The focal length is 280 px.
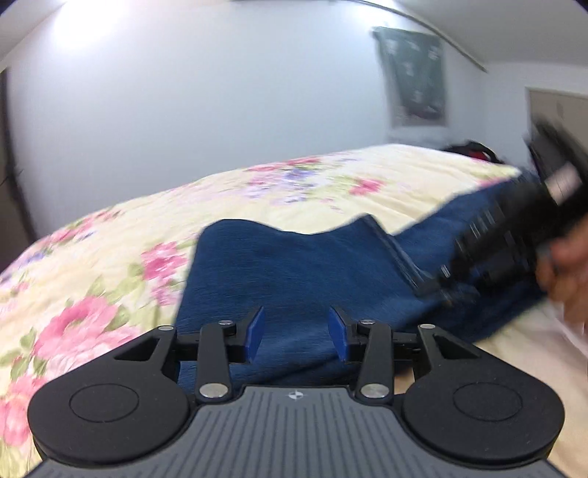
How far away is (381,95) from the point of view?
7.316ft

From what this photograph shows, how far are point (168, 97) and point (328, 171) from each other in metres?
1.566

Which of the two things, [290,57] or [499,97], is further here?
[499,97]

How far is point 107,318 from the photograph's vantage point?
0.937 ft

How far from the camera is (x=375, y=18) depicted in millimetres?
1936

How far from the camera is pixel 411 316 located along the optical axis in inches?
7.58

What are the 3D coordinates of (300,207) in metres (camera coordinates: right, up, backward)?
(0.009, 0.076, -0.542)

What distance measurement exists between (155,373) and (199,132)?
2.038 meters

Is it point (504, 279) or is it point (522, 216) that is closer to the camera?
point (522, 216)

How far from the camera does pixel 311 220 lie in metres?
0.475

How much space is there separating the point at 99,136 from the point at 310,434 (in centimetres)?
225.2

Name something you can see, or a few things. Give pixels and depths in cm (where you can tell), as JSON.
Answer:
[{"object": "bed", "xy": [279, 191], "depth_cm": 67.7}, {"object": "jeans", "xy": [294, 272]}]

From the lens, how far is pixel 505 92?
234.1cm

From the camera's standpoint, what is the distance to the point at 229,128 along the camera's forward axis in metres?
1.862

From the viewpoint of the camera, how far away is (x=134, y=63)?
144.2cm

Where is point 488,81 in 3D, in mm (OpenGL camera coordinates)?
(2615, 2234, -2522)

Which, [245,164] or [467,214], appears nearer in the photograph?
[467,214]

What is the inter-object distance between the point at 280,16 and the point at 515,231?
2444mm
